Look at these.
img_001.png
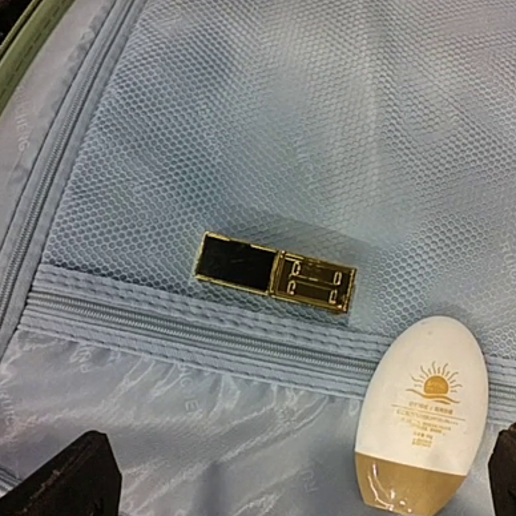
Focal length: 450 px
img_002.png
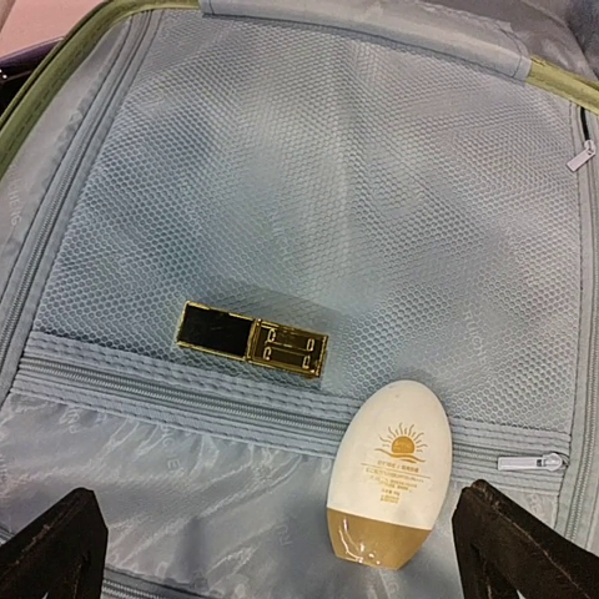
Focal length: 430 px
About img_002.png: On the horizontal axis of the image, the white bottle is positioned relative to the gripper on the right.
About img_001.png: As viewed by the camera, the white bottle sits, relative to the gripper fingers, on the right.
